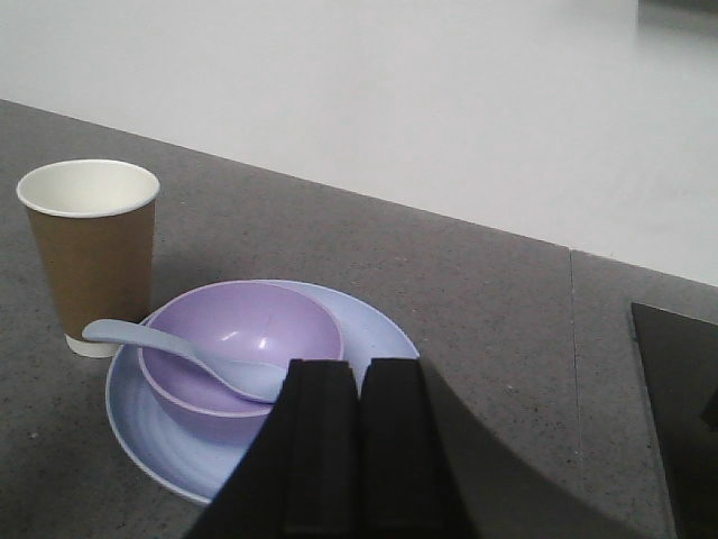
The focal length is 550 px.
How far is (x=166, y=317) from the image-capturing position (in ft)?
1.283

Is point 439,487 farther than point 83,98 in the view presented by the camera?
No

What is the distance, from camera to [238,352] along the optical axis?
0.424 meters

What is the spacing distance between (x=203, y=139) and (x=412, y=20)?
0.339 metres

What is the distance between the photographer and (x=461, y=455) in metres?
0.079

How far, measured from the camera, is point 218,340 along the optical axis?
421 millimetres

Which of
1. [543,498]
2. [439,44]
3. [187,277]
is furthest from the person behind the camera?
[439,44]

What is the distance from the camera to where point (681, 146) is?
0.613 meters

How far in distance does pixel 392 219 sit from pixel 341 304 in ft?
0.782

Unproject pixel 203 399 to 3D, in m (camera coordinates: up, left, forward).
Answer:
(-0.103, 0.107, 0.386)

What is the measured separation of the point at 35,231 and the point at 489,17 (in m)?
0.498

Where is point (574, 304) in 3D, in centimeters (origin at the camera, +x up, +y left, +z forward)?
(-5.7, -22.6, 58.3)

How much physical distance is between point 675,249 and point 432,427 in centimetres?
67.7

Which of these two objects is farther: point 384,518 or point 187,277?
point 187,277

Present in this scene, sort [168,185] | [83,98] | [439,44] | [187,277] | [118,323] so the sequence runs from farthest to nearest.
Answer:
[83,98] → [168,185] → [439,44] → [187,277] → [118,323]

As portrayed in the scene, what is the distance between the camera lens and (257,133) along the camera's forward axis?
30.11 inches

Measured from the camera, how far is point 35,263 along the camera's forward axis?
51.7 centimetres

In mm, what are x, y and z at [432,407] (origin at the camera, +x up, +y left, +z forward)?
(-26, -12, 93)

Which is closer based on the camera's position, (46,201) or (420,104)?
(46,201)

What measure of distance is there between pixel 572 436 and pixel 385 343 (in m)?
0.157

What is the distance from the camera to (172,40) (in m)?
0.745

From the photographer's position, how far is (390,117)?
0.697m

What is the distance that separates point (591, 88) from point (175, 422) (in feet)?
1.760
